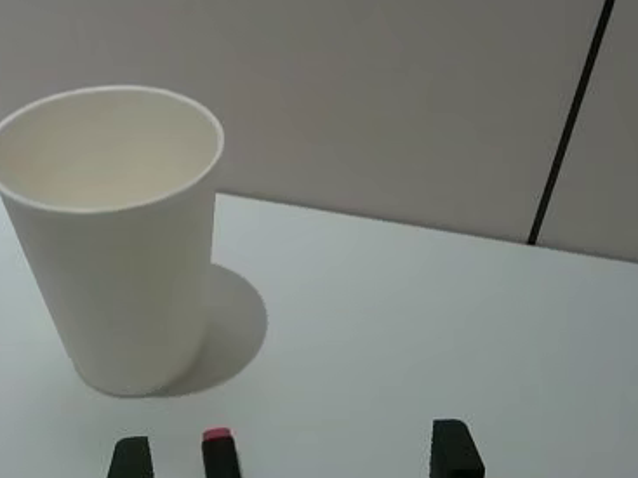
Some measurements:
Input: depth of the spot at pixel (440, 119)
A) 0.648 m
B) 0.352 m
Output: B
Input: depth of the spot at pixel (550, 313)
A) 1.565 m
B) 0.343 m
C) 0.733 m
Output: B
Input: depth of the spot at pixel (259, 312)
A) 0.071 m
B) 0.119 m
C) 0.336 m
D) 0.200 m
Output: C
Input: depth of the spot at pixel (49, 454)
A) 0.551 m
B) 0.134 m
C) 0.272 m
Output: C
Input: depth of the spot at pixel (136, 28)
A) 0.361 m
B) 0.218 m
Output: A
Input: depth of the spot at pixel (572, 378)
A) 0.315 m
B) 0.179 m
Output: A
